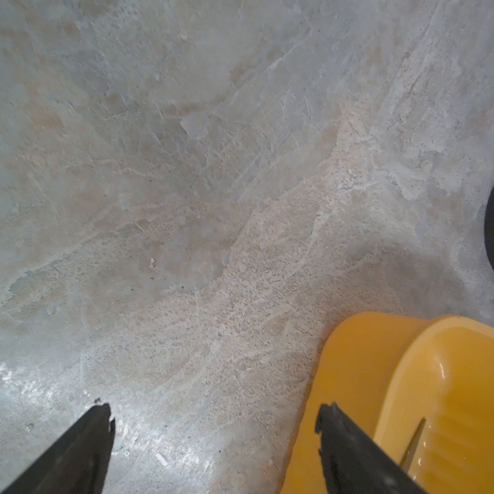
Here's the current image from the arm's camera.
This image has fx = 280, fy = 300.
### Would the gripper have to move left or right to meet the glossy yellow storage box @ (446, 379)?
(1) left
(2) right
(2)

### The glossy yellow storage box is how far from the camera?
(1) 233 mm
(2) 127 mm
(1)

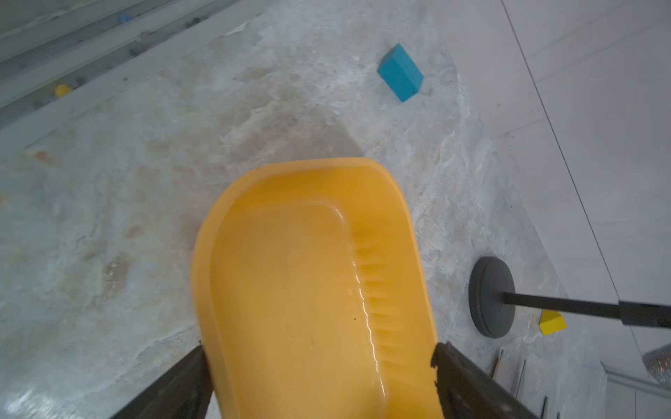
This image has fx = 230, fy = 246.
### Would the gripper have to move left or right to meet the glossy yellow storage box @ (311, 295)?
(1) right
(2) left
(2)

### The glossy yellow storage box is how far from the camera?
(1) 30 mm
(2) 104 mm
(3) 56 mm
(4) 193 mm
(4)

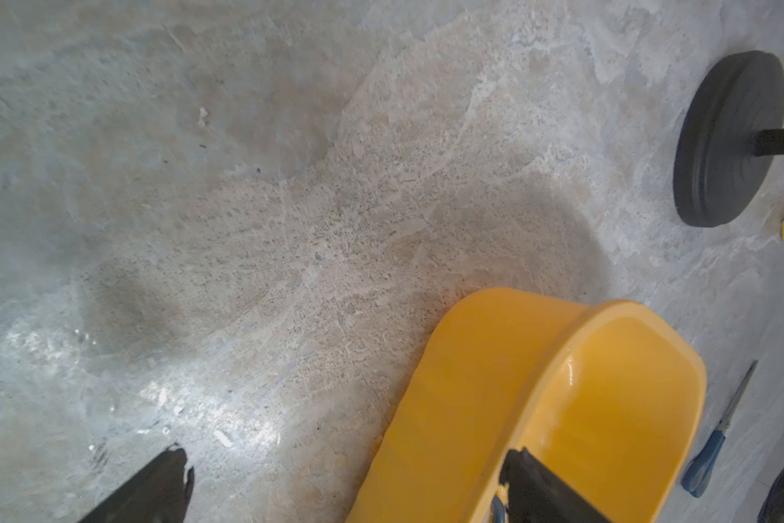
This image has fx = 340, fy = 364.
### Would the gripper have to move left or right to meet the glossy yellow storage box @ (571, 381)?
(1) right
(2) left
(1)

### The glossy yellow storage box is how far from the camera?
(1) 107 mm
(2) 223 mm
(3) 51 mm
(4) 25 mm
(2)

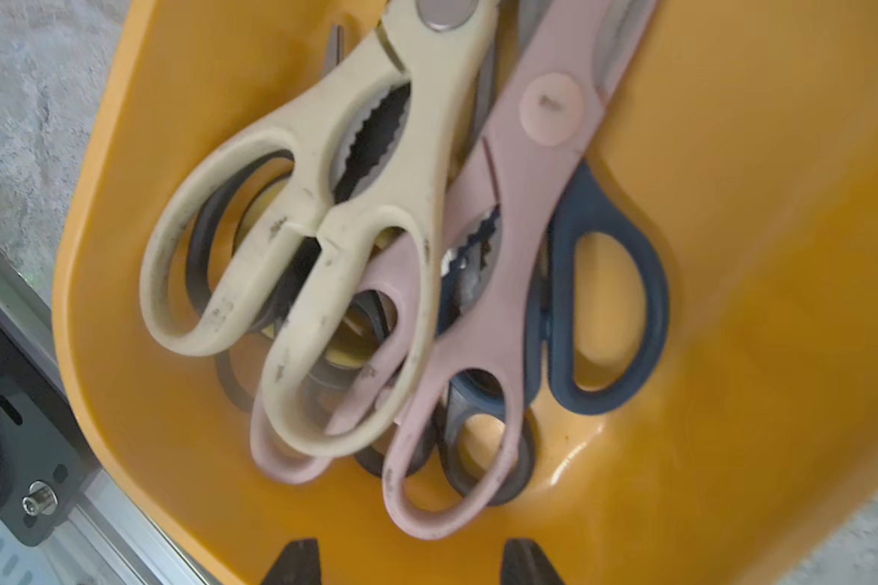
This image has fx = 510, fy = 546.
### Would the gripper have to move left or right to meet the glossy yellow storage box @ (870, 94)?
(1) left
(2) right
(2)

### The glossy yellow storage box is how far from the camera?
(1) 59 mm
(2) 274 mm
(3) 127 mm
(3)

